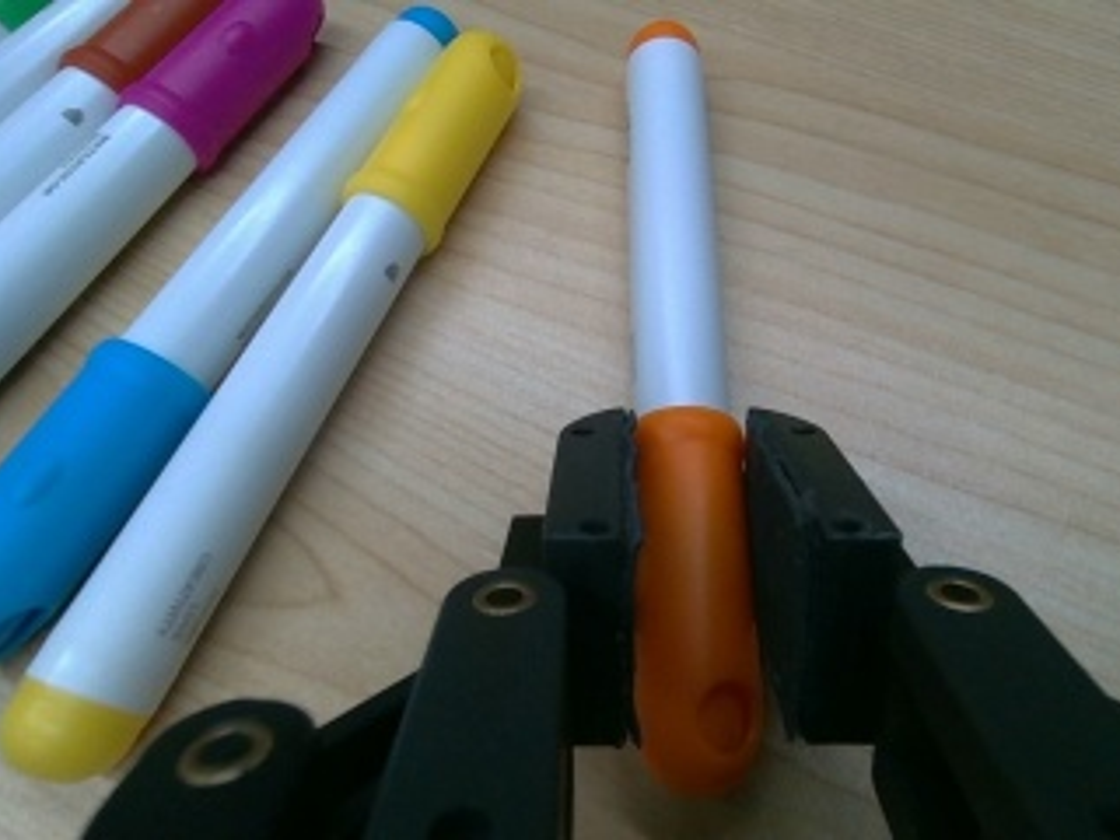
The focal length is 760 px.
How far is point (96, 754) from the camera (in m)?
0.092
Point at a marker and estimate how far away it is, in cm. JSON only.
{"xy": [110, 659], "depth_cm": 9.3}
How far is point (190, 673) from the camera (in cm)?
10.5
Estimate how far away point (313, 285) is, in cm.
11.9
